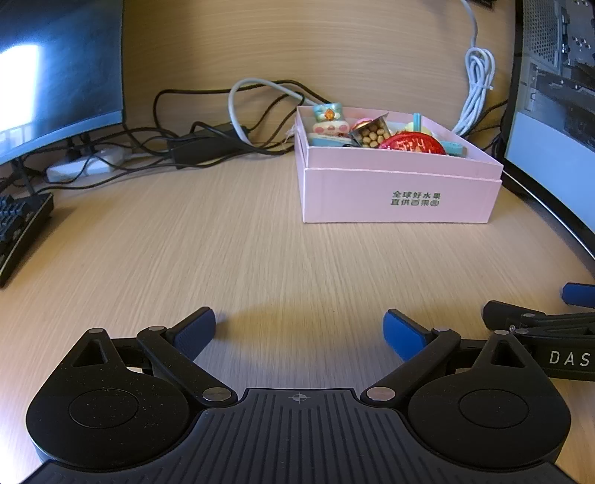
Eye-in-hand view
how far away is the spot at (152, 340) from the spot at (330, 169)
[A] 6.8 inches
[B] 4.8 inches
A
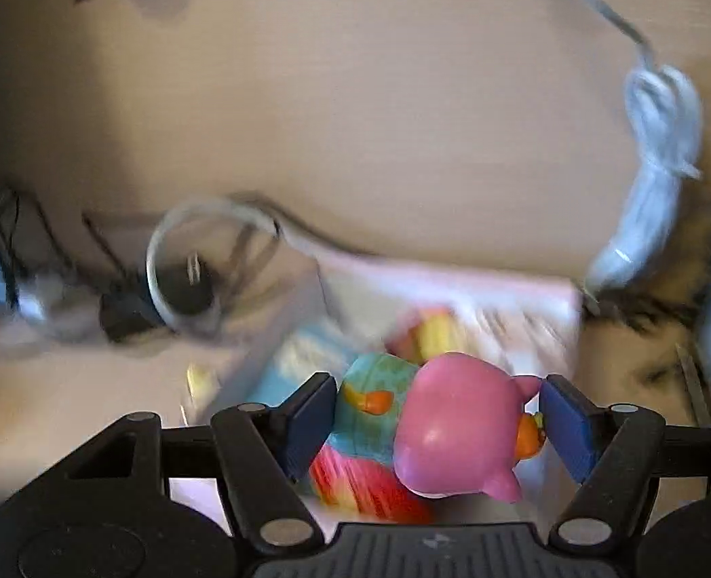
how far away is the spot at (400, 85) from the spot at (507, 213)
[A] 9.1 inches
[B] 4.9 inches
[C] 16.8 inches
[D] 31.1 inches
B
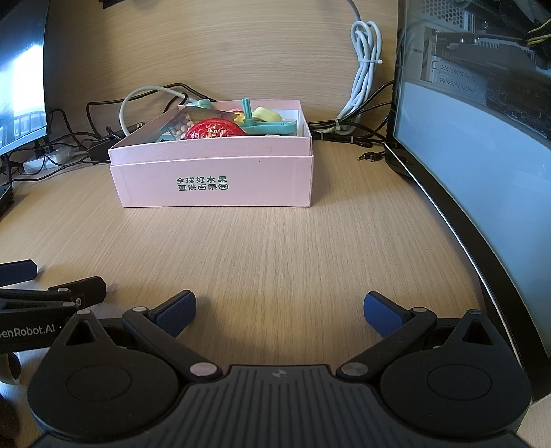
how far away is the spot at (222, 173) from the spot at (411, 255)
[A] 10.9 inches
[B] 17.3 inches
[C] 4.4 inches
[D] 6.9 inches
D
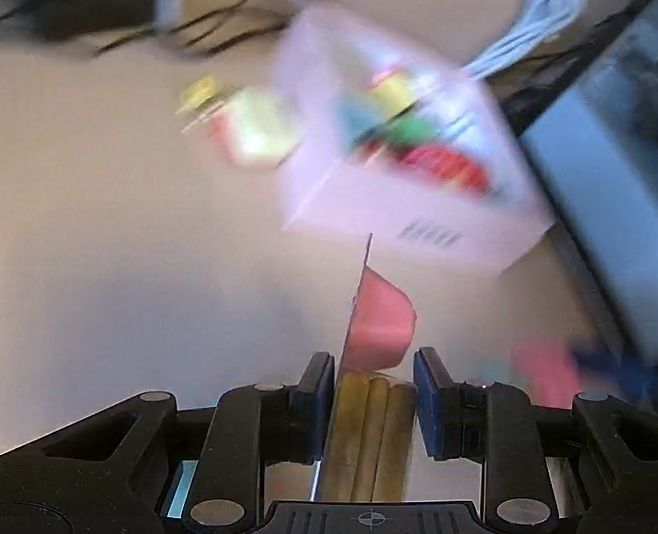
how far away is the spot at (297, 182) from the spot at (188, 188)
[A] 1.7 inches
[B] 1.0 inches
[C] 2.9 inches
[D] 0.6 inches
C
